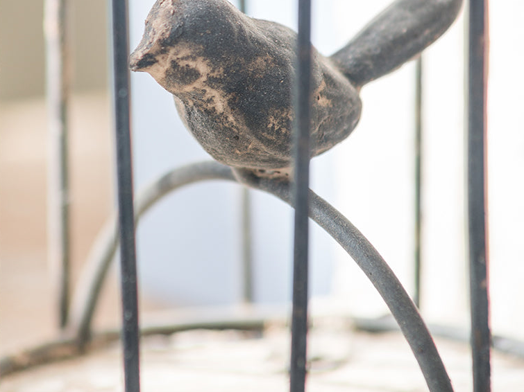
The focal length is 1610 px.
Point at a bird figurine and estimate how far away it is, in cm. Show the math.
Location: (263, 68)
Endpoints: (135, 70), (450, 24)
Span in the image = sqrt((450 - 135)^2 + (70 - 24)^2) = 318 px
Physical span ≈ 8.0 cm
Depth = focal length * physical span / span in the image = 1610 * 8.0 / 318 = 40.5 cm
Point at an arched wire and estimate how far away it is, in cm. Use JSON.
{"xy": [342, 237], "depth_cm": 42.1}
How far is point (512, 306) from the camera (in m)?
0.589
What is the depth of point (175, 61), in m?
0.392
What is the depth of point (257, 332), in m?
0.599
